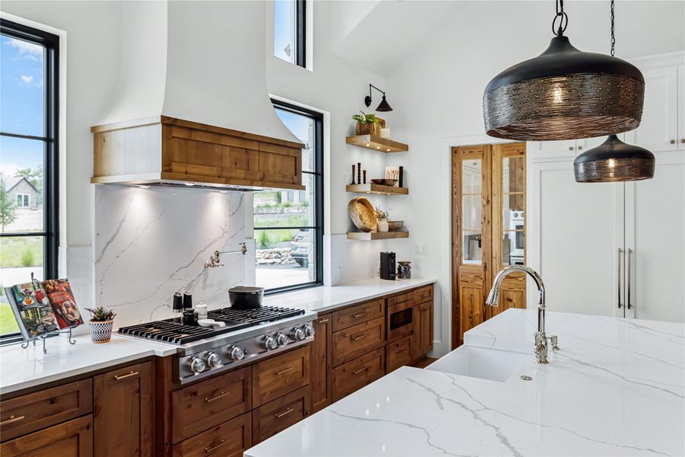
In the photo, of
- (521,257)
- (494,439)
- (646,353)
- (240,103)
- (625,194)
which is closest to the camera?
(494,439)

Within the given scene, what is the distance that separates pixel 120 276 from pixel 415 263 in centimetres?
321

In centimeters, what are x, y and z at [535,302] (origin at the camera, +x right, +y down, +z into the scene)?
(172, 66, 457)

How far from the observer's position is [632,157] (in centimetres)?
231

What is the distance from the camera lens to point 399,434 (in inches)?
55.2

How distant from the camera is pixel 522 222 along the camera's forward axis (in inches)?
192

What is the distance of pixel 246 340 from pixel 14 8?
79.0 inches

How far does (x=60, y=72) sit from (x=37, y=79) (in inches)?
4.5

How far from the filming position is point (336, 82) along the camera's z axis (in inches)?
184

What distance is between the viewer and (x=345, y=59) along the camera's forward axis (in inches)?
187

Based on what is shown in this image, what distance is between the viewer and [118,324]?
2883 millimetres

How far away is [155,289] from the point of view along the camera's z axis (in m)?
3.08

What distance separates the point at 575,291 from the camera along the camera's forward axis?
4.28 m

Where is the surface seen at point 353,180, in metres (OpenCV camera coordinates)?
(0.11, -0.46, 4.89)

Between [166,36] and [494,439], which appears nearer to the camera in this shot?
[494,439]

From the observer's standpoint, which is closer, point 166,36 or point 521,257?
point 166,36

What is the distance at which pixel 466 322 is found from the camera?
5.20 meters

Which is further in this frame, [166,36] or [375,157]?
[375,157]

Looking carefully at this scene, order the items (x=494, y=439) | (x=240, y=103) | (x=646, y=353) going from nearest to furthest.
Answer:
(x=494, y=439) < (x=646, y=353) < (x=240, y=103)

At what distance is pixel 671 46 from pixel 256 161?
11.8ft

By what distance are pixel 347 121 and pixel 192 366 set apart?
299 centimetres

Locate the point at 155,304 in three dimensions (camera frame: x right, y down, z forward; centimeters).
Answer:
(-113, 46, 309)

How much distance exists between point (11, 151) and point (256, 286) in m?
1.80
